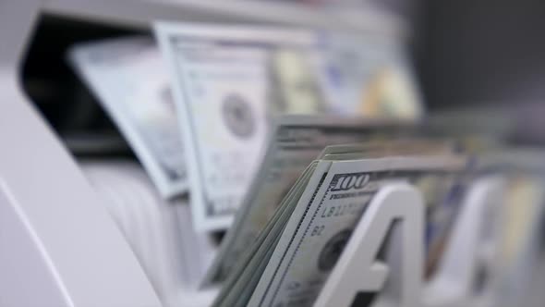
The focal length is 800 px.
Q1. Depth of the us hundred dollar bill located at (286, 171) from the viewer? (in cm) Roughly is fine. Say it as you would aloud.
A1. Twenty-eight centimetres

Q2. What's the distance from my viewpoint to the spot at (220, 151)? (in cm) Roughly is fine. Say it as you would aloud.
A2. Thirty-one centimetres

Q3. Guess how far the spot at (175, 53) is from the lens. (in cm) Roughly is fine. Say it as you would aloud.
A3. Thirty-one centimetres

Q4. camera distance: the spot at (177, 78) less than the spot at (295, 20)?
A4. Yes

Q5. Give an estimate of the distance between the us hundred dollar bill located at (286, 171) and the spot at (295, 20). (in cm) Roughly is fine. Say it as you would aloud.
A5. Thirteen centimetres

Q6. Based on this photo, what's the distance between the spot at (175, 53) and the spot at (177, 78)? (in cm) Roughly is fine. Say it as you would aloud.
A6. One centimetre

